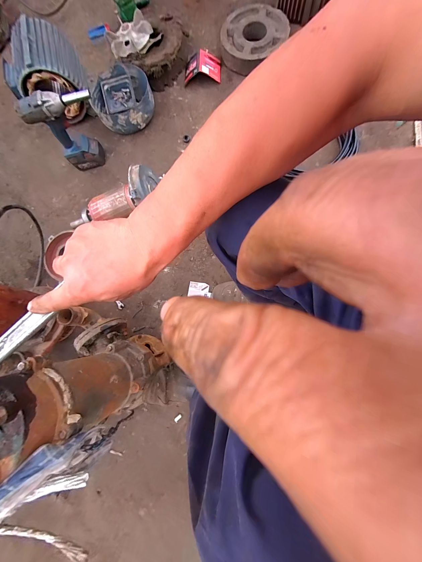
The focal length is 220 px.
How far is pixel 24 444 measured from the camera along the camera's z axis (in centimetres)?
24.0

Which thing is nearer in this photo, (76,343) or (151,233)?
(151,233)

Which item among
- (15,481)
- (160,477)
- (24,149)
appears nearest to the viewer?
(15,481)

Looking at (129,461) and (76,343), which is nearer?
(76,343)

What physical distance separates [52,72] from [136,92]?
10.82 inches

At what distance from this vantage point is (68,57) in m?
0.735

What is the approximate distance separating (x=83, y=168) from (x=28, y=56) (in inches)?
12.48

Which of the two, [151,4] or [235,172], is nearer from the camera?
[235,172]

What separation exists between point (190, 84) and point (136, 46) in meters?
0.227

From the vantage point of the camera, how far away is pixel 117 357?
0.488 meters

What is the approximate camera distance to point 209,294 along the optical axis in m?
0.699

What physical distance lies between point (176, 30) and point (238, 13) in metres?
0.241

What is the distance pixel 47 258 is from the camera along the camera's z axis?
741 millimetres

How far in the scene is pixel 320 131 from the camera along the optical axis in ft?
0.625

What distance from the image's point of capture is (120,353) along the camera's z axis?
509 millimetres

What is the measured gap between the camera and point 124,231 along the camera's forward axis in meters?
0.214

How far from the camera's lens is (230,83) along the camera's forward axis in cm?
81.4

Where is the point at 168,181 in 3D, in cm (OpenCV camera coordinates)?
(-3.8, -9.1, 19.8)

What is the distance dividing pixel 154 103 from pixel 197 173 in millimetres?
890

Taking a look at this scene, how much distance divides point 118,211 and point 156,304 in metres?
0.315

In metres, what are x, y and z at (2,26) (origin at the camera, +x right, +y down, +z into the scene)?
(-0.915, -1.117, 0.946)

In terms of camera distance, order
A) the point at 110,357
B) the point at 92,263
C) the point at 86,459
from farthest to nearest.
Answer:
the point at 110,357 > the point at 86,459 > the point at 92,263

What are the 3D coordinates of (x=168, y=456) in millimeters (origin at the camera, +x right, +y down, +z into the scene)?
(-124, 516, 634)
